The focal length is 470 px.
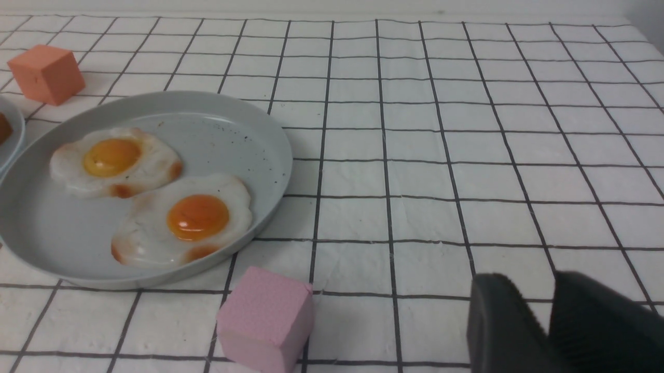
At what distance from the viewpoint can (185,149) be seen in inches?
13.98

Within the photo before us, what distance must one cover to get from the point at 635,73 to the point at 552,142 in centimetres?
15.8

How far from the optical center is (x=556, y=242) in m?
0.293

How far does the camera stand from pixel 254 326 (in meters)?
0.214

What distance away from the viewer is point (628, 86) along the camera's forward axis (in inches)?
16.96

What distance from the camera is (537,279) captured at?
0.272m

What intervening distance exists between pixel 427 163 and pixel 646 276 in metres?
0.153

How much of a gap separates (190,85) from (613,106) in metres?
0.370

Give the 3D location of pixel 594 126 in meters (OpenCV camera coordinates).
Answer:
(0.205, -0.056, 0.385)

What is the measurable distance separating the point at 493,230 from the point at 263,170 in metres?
0.163

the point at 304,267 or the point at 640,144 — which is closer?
the point at 304,267

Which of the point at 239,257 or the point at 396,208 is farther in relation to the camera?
the point at 396,208

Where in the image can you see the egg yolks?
(197, 217)

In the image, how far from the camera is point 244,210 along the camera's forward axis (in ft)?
1.001

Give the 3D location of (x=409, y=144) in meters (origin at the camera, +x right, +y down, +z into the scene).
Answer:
(0.052, -0.040, 0.364)

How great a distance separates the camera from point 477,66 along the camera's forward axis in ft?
1.491

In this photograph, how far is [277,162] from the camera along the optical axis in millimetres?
343

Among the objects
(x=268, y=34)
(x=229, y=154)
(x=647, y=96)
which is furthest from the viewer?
(x=268, y=34)
